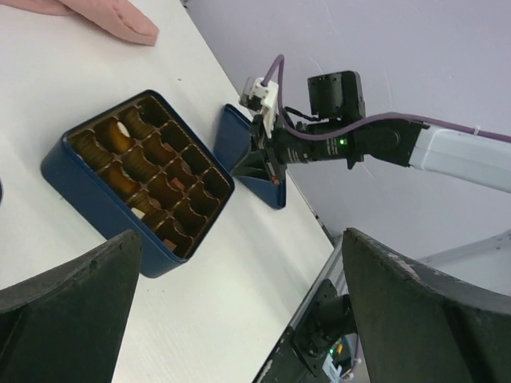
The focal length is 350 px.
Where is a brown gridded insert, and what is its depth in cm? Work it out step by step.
Pixel: (134, 145)
Edge pixels: (106, 115), (209, 222)
Size in the image = sqrt((209 - 106)^2 + (222 - 115)^2) = 149 px
True size: about 17.7 cm
Distance = focal length * true size / size in the image = 350 * 17.7 / 149 = 41.6 cm
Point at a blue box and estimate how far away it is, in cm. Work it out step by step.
Pixel: (160, 175)
Edge pixels: (87, 121), (203, 237)
Size in the image = sqrt((203 - 87)^2 + (237 - 121)^2) = 164 px
True size: about 18.3 cm
Distance = focal length * true size / size in the image = 350 * 18.3 / 164 = 39.1 cm
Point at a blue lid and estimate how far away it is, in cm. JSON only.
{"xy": [231, 144], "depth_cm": 63.8}
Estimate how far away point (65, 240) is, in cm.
34.4
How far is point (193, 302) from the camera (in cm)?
42.6
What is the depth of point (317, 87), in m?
0.467
